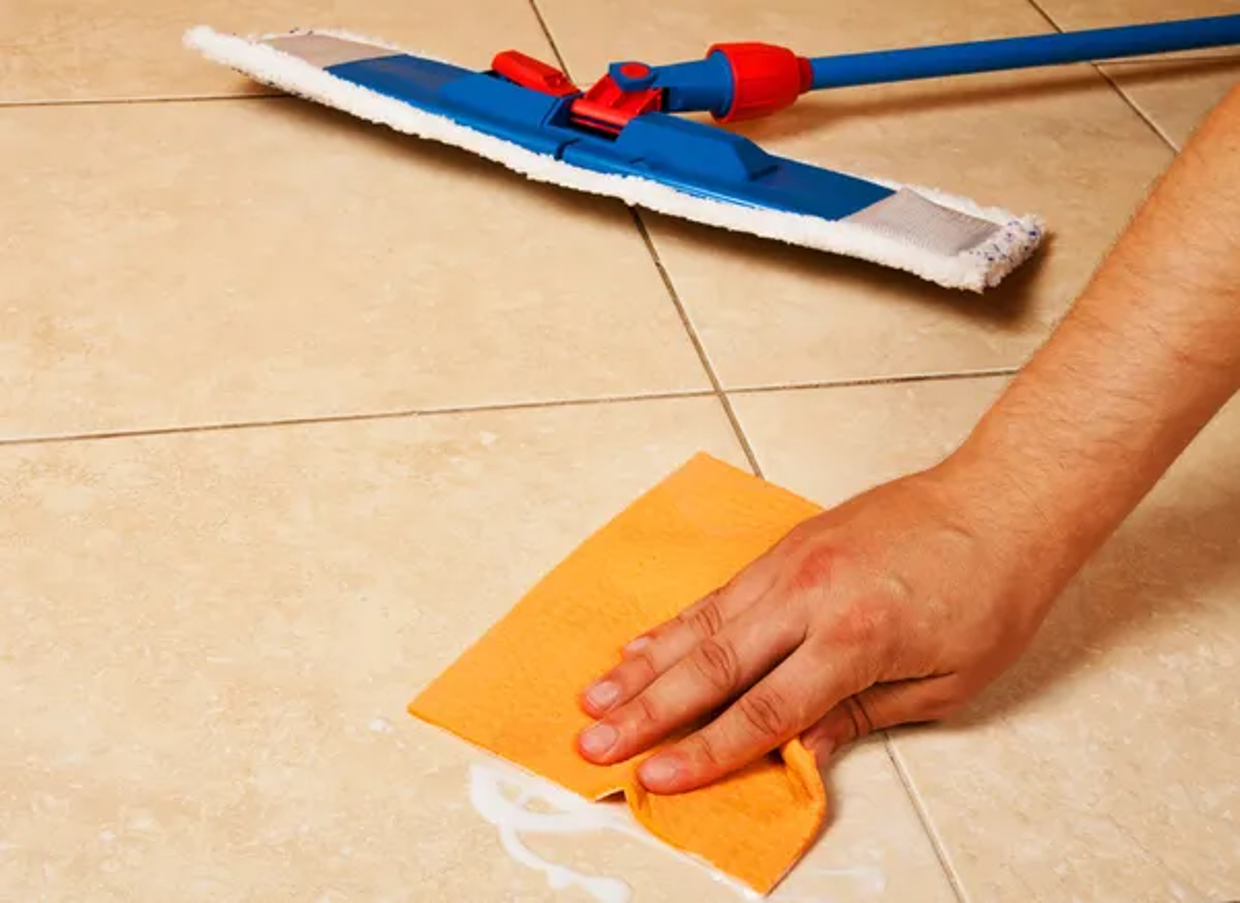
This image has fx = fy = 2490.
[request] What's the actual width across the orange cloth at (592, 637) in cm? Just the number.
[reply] 18.1
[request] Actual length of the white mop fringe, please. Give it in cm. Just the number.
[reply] 41.9
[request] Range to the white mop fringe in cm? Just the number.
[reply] 121.0
